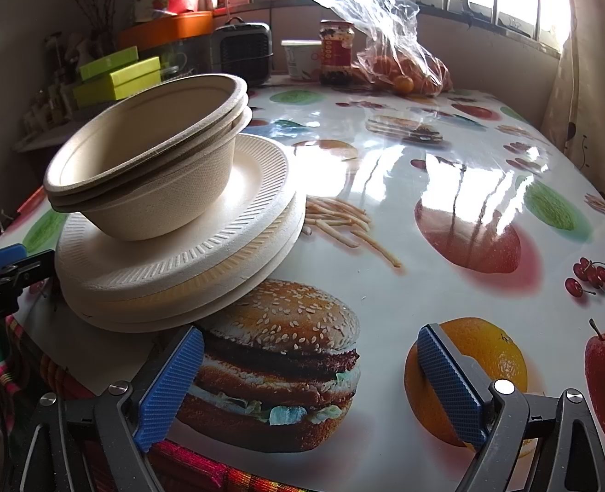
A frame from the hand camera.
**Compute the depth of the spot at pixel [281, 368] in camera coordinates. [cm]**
10.8 cm

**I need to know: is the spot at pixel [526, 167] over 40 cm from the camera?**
nope

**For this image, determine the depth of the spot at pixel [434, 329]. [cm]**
9.8 cm

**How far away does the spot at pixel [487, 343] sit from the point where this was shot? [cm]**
10.8 cm

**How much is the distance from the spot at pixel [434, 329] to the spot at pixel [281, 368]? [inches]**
2.5 in

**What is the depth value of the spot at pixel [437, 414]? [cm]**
8.8 cm

